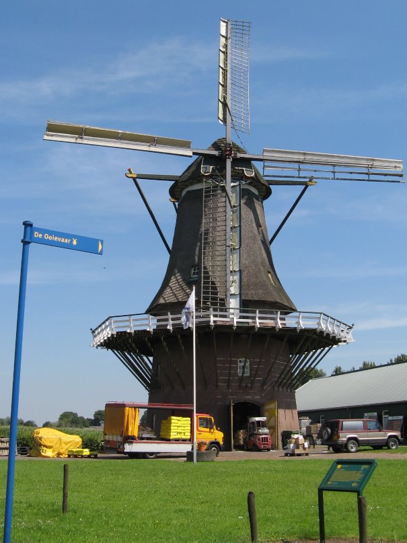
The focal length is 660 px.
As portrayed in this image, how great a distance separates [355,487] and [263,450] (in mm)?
22699

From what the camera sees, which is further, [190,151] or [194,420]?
[190,151]

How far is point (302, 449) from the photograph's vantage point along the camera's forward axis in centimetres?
2777

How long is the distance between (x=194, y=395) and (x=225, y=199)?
10377 mm

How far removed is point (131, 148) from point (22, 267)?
25.1m

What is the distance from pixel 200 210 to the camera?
34737 millimetres

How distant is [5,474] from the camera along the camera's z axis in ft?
66.8

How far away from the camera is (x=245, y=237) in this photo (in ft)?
112

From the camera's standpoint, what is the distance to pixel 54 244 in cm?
975

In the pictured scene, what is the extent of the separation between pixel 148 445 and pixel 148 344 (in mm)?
5282

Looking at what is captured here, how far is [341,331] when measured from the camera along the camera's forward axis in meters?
33.2

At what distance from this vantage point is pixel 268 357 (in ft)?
107

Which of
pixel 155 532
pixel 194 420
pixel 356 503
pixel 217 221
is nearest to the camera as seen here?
pixel 155 532

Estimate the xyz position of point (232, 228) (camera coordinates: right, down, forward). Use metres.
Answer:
(1.45, -2.17, 33.24)

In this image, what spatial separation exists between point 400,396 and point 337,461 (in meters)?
34.8

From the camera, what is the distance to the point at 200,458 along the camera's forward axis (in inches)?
1020

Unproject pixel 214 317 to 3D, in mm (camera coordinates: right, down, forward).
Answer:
(530, 2140, 30705)

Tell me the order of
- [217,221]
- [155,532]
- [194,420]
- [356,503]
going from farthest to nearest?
[217,221] → [194,420] → [356,503] → [155,532]

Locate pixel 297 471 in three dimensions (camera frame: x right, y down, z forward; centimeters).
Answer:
(267, 566, 1896)

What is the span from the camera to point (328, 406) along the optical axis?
50.3 m

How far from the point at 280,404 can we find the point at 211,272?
7285mm

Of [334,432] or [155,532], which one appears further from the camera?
[334,432]

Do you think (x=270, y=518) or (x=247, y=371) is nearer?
(x=270, y=518)
